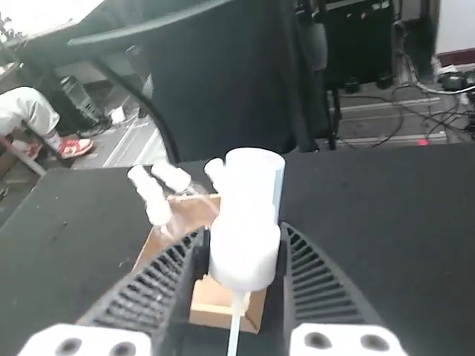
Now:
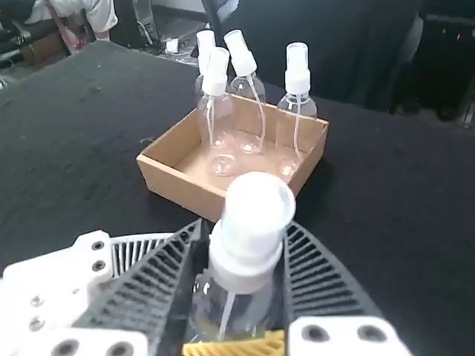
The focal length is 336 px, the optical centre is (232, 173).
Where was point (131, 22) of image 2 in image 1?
[72, 111]
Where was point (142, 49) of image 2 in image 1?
[91, 129]
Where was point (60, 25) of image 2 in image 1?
[7, 144]
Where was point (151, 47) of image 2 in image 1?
[98, 124]
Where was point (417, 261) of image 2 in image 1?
[384, 292]
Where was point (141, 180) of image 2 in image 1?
hidden
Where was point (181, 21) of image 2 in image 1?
[117, 90]
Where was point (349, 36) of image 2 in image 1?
[263, 78]
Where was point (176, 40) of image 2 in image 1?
[120, 108]
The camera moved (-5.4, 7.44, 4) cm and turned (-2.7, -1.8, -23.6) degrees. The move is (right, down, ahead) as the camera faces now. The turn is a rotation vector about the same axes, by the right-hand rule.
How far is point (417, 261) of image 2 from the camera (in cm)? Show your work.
Same point in image 1: (384, 292)
Lens distortion: small
Without the rotation = (384, 292) rotated by (2.7, 1.8, 23.6) degrees = (336, 328)
Disparity in x = 336 - 417 = -81 px
Pixels from centre = 336 - 232 = 104 px
Depth = (focal length × move right - pixels from centre × move ahead) / disparity = (336 × (-5.4) - 104 × 4) / (-81) = (-1814.4 - 416) / (-81) = -2230.4 / (-81) = 27.5 cm
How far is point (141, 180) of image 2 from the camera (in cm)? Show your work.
Same point in image 1: hidden, so can't triangulate
Depth ≈ 37.3 cm
